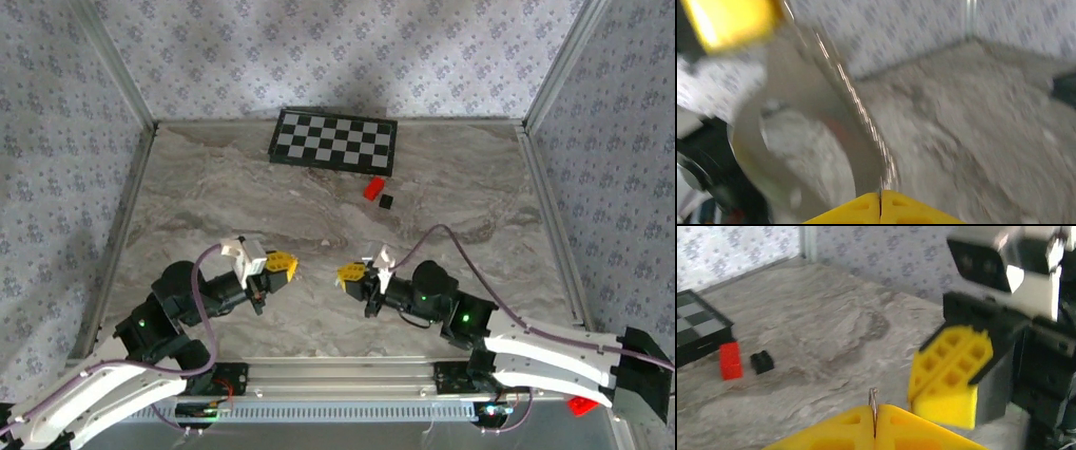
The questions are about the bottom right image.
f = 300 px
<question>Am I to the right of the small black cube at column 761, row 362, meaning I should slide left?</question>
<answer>yes</answer>
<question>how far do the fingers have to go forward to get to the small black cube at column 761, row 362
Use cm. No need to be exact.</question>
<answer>34 centimetres along the approach axis.</answer>
